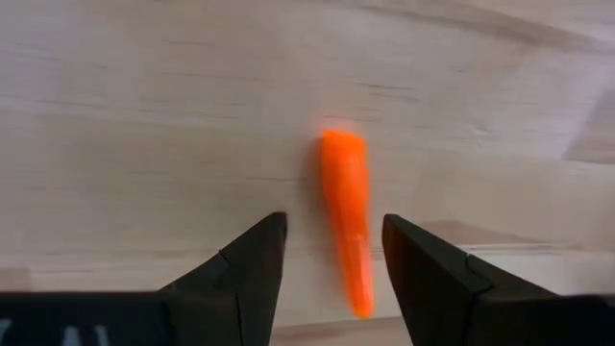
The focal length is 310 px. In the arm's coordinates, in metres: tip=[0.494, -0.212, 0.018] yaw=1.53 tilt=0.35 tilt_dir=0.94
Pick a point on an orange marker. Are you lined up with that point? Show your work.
Orange marker: at (349, 216)
Going straight down, the gripper lands at: (338, 230)
Offset right in the picture ≈ 0.003 m
Offset up in the picture ≈ 0.007 m
Picture right, in the arm's axes = (cos(yaw), sin(yaw)) = (cos(1.53), sin(1.53)) = (0.041, 0.999)
Picture up, in the arm's axes = (-sin(yaw), cos(yaw)) = (-0.999, 0.041)
Move = offset right × picture right + offset up × picture up = 0.003 × (0.041, 0.999) + 0.007 × (-0.999, 0.041) = (-0.007, 0.003) m
New position = tip + move = (0.494, -0.212) + (-0.007, 0.003) = (0.487, -0.209) m
Length of the move = √((-0.007)² + 0.003²) = 0.008 m
Lined up (within 0.02 m)? 0.008 < 0.02, so yes
